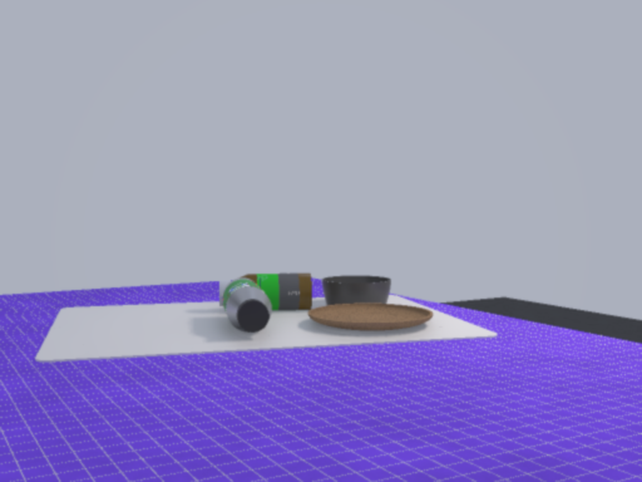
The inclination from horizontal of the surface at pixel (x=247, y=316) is 90°.
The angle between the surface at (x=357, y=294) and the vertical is 10°.
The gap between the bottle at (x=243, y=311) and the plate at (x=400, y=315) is 41 mm.
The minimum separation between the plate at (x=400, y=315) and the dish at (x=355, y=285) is 31 mm.
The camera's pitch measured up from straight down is 86°.
